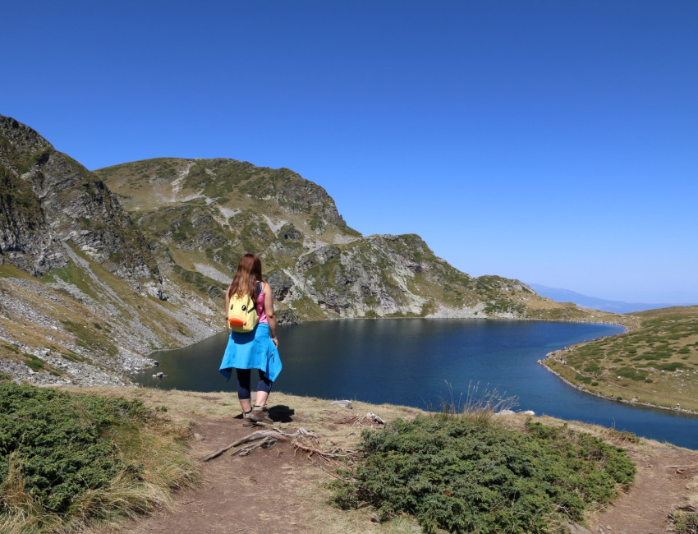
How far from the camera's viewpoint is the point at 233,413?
13.3 meters

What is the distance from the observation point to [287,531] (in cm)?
605

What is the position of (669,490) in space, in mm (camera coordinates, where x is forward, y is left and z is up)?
(9797, -7866, -5489)

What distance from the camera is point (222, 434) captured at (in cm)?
1060

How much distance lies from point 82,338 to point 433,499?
69.5m

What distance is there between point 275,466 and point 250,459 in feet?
1.96

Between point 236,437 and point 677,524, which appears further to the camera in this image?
point 236,437

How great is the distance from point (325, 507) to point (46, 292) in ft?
267

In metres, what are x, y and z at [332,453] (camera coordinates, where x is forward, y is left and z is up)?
(9.17, 0.37, -4.29)

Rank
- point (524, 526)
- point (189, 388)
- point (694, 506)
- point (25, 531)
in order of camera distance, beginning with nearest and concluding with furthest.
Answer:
point (25, 531), point (524, 526), point (694, 506), point (189, 388)

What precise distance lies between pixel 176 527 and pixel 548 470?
23.1 ft

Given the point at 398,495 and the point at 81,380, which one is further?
the point at 81,380

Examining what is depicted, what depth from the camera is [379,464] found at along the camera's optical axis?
7773 millimetres

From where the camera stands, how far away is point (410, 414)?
16016 mm

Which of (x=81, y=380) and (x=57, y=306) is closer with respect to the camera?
(x=81, y=380)

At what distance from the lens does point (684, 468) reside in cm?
1097

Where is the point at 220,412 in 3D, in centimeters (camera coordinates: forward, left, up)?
(1338, 431, -486)

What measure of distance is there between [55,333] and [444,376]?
209ft

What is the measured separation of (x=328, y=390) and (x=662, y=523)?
5740 cm

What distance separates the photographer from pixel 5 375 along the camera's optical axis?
31.8 meters

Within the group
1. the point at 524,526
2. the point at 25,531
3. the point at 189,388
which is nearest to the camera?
the point at 25,531

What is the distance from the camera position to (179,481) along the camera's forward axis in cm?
711

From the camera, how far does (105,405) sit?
29.0ft
